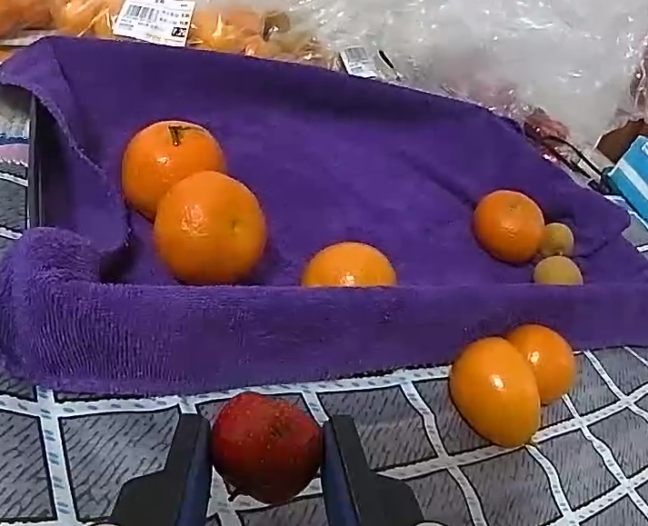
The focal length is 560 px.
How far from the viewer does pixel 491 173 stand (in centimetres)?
38.8

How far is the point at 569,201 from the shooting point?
1.137 ft

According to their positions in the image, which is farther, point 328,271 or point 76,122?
point 76,122

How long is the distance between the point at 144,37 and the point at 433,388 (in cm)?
31.1

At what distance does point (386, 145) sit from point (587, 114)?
1.066 ft

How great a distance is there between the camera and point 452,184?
34.6cm

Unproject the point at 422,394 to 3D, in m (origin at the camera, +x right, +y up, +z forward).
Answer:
(0.037, -0.048, 0.202)

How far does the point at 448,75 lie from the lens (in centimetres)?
43.8

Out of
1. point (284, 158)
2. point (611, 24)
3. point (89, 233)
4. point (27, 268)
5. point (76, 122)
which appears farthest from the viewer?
point (611, 24)

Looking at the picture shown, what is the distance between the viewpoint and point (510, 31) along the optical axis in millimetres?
408

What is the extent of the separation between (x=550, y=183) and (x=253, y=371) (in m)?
0.28

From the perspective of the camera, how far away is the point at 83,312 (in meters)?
0.13

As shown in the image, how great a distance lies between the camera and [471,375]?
0.632ft

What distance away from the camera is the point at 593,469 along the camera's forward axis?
0.671ft

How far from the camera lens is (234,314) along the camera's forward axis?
156mm

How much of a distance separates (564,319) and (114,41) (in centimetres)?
27.4

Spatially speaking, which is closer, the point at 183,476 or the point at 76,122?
the point at 183,476

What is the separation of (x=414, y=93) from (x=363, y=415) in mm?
271

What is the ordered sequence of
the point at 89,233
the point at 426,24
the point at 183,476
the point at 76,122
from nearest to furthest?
1. the point at 183,476
2. the point at 89,233
3. the point at 76,122
4. the point at 426,24

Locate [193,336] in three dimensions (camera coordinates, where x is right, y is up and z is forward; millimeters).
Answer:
(-36, -21, 152)

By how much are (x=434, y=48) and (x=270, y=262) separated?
0.28 m

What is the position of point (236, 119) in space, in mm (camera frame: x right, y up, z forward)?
(-50, 85, 319)
